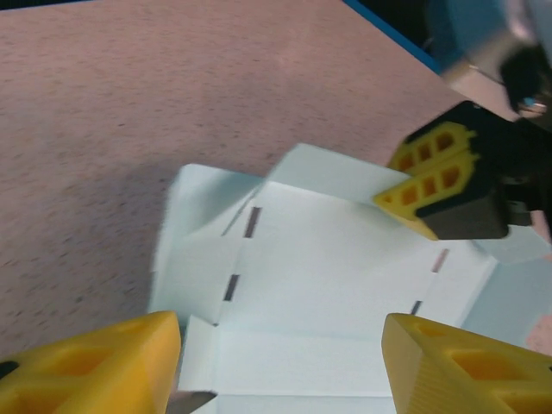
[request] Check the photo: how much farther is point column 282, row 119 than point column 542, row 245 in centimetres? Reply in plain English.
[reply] Depth difference is 16.6 centimeters.
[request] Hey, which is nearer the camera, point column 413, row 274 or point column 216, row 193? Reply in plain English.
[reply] Point column 216, row 193 is closer to the camera.
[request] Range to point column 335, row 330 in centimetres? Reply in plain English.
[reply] Roughly 23.5 centimeters.
